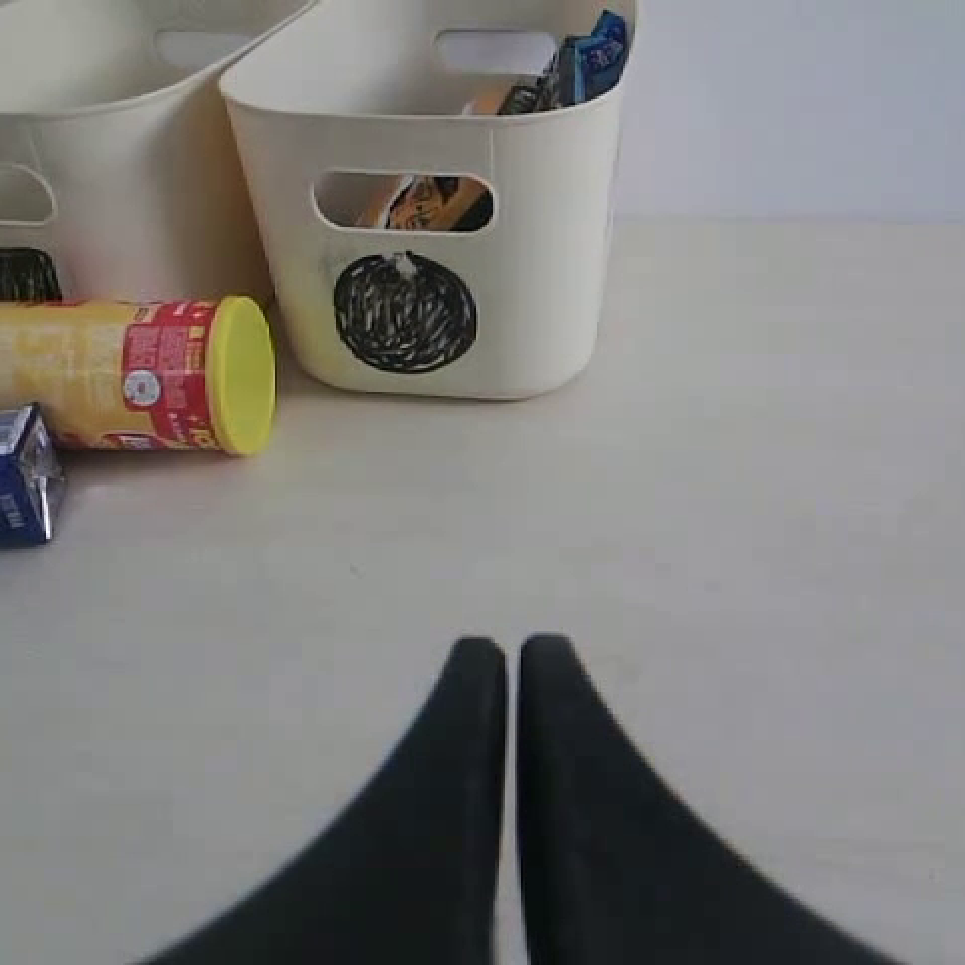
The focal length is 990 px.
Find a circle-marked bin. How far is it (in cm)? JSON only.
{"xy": [350, 95], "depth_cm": 58.9}
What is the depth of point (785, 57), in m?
0.60
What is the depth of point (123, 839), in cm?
30.0
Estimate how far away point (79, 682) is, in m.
0.35
